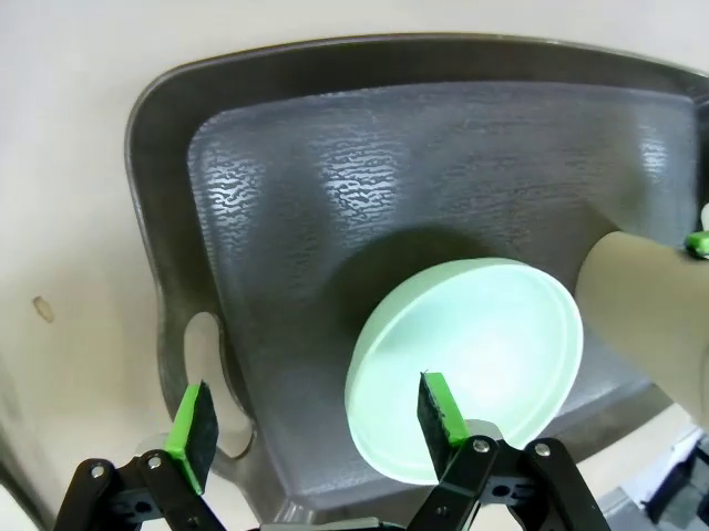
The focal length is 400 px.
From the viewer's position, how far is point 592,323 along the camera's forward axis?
21.8cm

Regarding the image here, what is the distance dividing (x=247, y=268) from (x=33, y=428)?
0.606 ft

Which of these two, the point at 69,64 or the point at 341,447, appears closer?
the point at 69,64

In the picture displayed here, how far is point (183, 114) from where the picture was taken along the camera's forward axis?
14.2 cm

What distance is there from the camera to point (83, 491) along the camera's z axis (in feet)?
0.256

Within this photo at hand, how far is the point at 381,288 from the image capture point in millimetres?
195

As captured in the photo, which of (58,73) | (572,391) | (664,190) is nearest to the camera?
(58,73)

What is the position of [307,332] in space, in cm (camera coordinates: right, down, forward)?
(-1.9, 2.9, 19.5)

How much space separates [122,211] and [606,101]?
0.868 ft

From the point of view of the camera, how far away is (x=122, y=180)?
158 mm

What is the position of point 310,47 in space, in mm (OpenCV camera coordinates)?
(-13, -83, 131)

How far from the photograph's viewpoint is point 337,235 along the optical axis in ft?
0.596

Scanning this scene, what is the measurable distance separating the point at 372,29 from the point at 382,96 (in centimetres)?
3.3

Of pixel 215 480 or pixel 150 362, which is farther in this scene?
pixel 215 480

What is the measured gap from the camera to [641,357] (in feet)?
0.567

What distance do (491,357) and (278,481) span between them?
148 mm

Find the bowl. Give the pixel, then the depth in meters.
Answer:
(465, 366), 0.183 meters

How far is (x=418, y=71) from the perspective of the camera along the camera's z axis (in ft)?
0.519
